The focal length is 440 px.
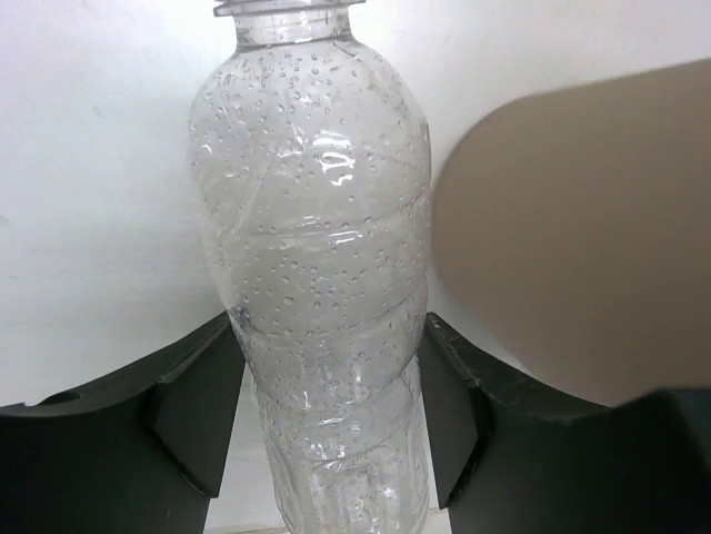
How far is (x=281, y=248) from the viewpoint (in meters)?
0.115

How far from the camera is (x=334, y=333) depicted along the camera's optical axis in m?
0.126

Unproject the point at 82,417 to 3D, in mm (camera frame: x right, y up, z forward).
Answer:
(-37, -21, 61)

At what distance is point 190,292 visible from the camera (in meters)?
0.261

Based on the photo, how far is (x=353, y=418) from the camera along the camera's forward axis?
14.1cm

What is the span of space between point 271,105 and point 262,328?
6.2cm

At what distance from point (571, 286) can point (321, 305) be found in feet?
0.309

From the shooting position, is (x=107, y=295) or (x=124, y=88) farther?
(x=107, y=295)

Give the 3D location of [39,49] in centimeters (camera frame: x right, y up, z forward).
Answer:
(-14.7, 10.6, 20.7)

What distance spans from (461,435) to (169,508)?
65mm

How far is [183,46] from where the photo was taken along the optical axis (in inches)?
8.69

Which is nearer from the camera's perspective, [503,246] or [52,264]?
[503,246]

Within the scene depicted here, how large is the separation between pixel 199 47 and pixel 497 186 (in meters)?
0.166

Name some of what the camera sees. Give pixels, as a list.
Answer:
- plain clear bottle (317, 223)

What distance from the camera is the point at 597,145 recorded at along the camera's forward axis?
0.499ft

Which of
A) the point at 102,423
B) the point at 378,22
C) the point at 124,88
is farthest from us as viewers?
the point at 378,22

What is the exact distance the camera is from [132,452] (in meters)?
0.075

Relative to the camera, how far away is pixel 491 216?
0.203m
